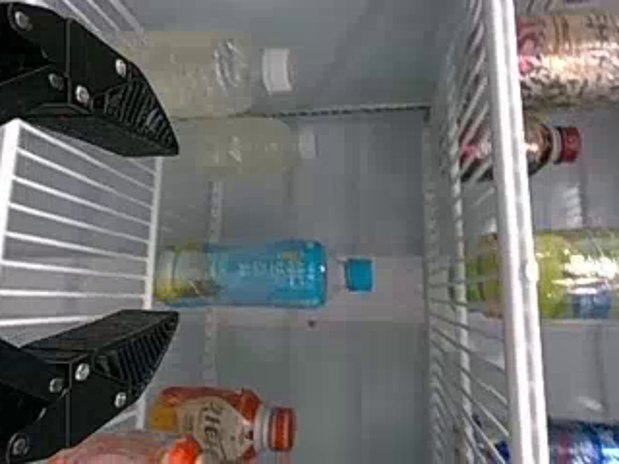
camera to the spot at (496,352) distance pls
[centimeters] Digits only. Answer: 51.3
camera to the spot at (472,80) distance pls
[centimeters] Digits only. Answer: 28.5
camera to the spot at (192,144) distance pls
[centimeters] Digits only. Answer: 42.1
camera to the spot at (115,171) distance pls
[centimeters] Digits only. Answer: 38.7
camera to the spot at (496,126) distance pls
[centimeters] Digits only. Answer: 20.7
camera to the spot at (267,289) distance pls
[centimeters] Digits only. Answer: 38.0
